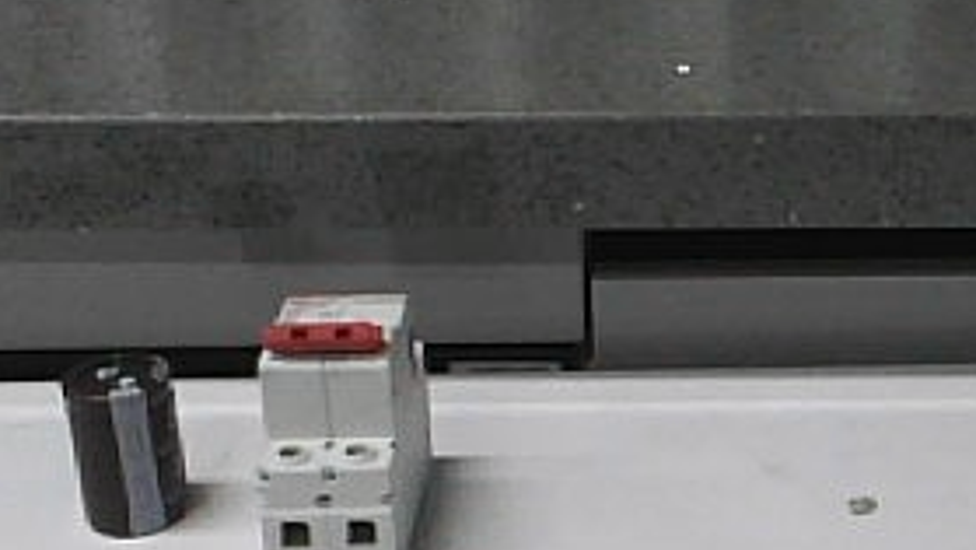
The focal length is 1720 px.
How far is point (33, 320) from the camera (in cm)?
58.3
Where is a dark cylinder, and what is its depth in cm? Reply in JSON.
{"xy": [120, 404], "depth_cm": 47.1}
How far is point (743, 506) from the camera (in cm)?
49.9
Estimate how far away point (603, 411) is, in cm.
54.9
